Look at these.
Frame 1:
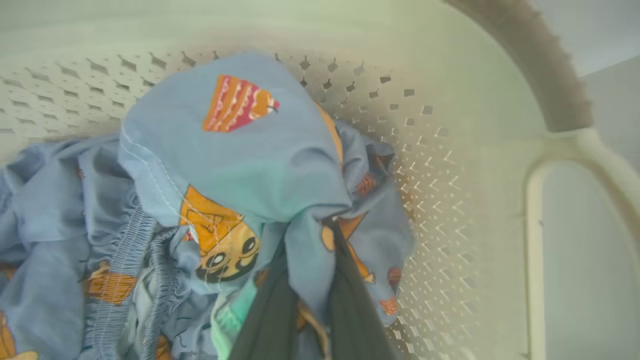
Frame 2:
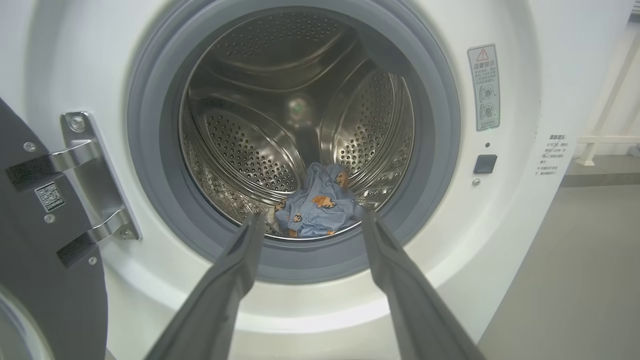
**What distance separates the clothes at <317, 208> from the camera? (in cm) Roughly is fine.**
Approximately 44 centimetres.

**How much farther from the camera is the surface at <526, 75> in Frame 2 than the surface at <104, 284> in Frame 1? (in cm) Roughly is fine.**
7 centimetres.

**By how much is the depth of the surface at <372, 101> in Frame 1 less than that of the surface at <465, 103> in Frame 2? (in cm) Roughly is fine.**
13 centimetres.

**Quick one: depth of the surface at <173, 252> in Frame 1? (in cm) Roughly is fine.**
Approximately 16 centimetres.

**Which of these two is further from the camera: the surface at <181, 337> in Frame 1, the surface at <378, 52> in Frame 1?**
The surface at <181, 337> in Frame 1.

